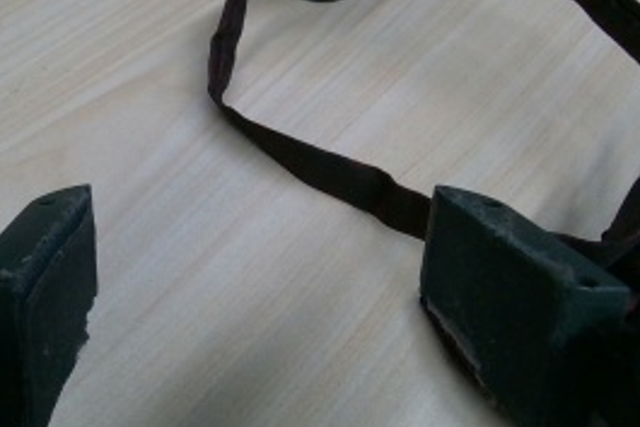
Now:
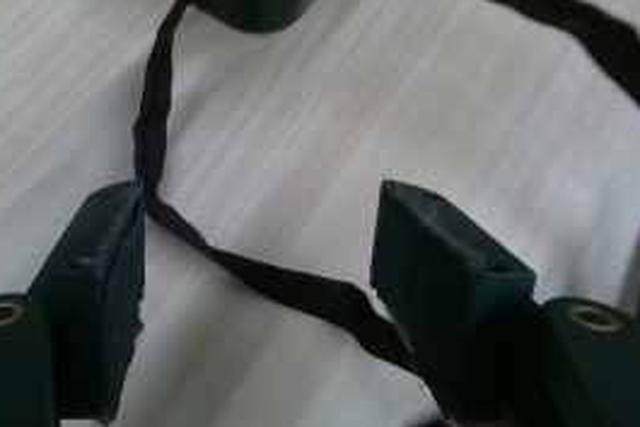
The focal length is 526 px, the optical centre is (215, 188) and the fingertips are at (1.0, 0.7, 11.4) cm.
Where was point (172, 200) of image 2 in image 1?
[235, 104]
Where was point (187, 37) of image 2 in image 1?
out of view
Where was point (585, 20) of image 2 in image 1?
out of view
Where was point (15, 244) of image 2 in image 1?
[101, 123]
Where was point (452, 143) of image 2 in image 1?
[473, 94]
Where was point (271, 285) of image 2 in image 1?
[308, 171]
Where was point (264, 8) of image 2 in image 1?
out of view
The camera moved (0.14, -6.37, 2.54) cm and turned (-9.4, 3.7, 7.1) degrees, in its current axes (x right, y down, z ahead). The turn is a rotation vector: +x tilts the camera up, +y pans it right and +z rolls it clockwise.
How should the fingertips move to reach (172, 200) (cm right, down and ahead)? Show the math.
Match in image 1: (235, 104)
Lens distortion: small
With the camera's turn undone = (235, 104) rotated by (9.4, -3.7, -7.1) degrees = (185, 13)
Parallax in y = 13 - 200 = -187 px
Pixels from centre = 13 - 188 = -175 px
Depth = (focal length * move down - pixels from centre * move ahead) / parallax = (526 * (-6.37) - (-175) * 2.54) / (-187) = (-3350.62 - (-444.5)) / (-187) = -2906.12 / (-187) = 15.5 cm
Right of the camera = (x - centre x) * depth / focal length = (172 - 215) * 15.5 / 526 = -1.3 cm
Down from the camera = (y - centre y) * depth / focal length = (200 - 188) * 15.5 / 526 = 0.4 cm
Offset = (right, down, depth) - fingertips = (-1.3, 0.4, 15.5) - (1.0, 0.7, 11.4) = (-2.3, -0.3, 4.1) cm
Is that point where the fingertips would close? no
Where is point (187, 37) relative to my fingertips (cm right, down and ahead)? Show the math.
Match in image 1: out of view, so can't triangulate
Depth by eye ≈ 17.7 cm
Right of the camera = (x - centre x) * depth / focal length = (187 - 215) * 17.7 / 526 = -0.9 cm
Down from the camera = (y - centre y) * depth / focal length = (37 - 188) * 17.7 / 526 = -5.1 cm
Offset = (right, down, depth) - fingertips = (-0.9, -5.1, 17.7) - (1.0, 0.7, 11.4) = (-1.9, -5.8, 6.3) cm
Is that point where the fingertips would close? no
